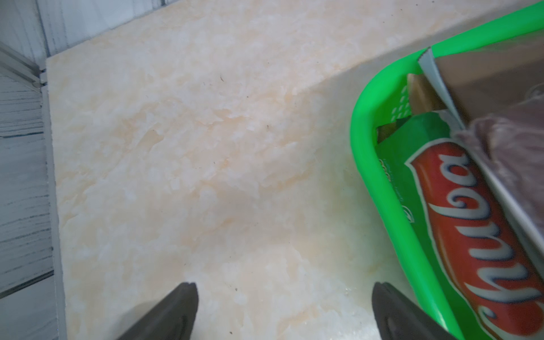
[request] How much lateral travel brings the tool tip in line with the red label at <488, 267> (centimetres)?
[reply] 12.9 cm right.
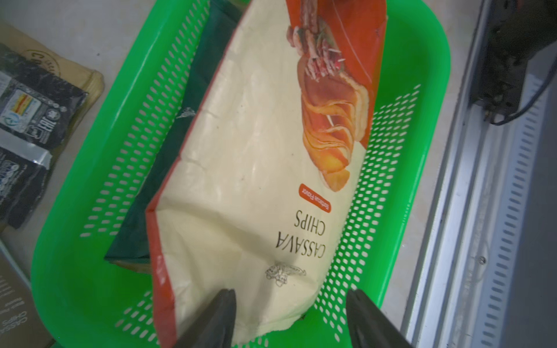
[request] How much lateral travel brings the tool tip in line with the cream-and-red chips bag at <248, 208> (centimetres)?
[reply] 1.8 cm left.
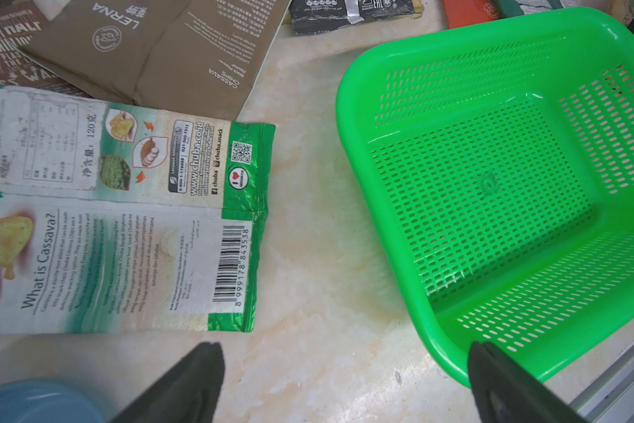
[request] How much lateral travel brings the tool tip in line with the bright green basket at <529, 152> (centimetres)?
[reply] 24.5 cm right.
